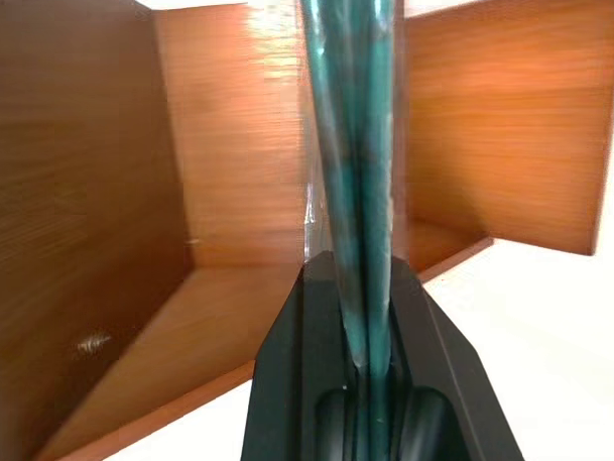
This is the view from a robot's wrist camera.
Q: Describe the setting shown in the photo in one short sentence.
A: An empty-looking wooden shelf or box with brown panels is set against a bright white background.
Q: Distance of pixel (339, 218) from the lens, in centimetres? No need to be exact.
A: 7
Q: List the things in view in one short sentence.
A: A brown wooden shelf or box, a long teal object in what looks like clear plastic, and a black gripper are in view.
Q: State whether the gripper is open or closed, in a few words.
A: Closed on a teal object
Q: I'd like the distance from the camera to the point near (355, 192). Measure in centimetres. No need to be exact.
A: 7
